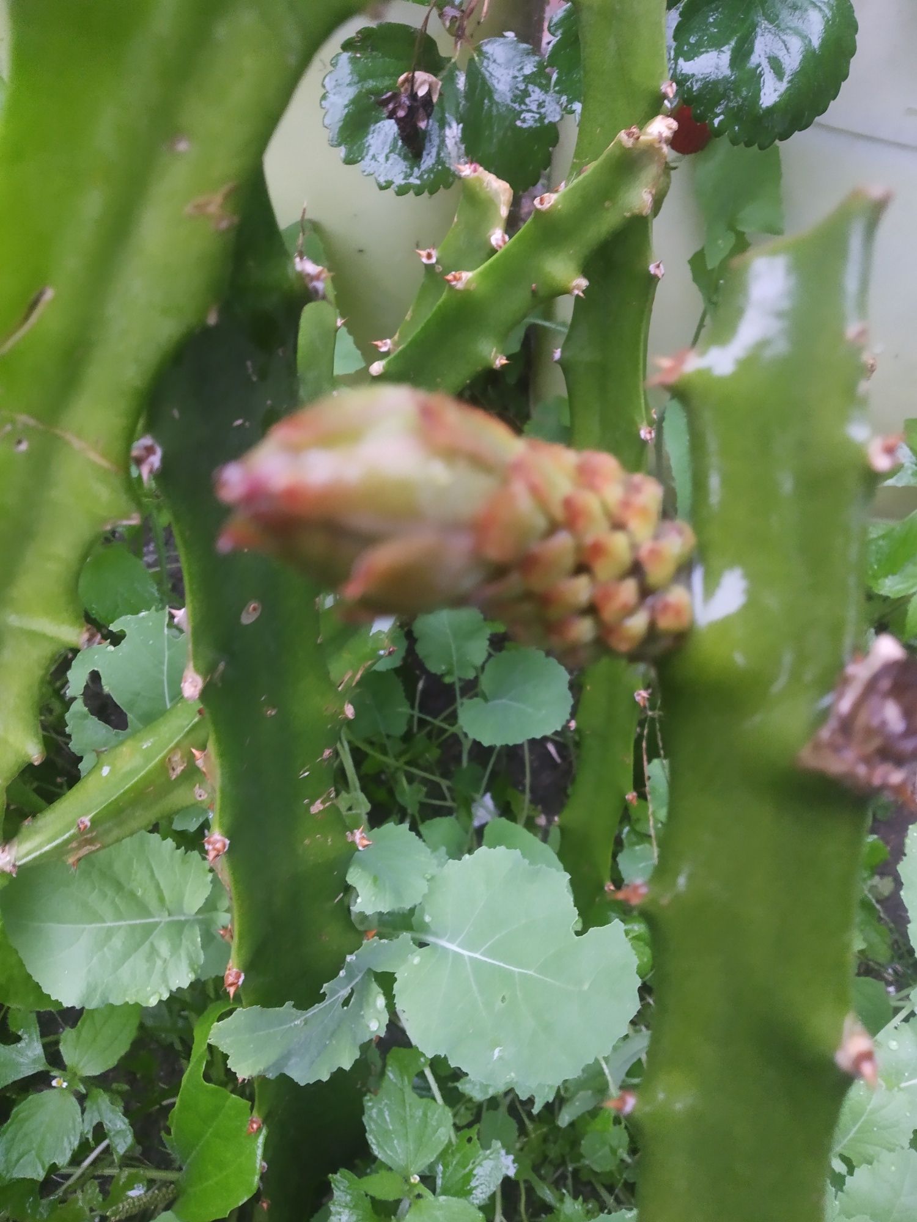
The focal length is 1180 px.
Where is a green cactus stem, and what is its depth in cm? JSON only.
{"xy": [260, 700], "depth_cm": 35.4}
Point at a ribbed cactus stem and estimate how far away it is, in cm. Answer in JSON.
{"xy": [532, 265], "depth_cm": 40.8}
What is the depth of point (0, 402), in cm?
29.2
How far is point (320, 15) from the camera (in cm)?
27.4
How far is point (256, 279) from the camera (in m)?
0.30
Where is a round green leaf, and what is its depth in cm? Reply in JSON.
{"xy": [512, 975], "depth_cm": 39.9}
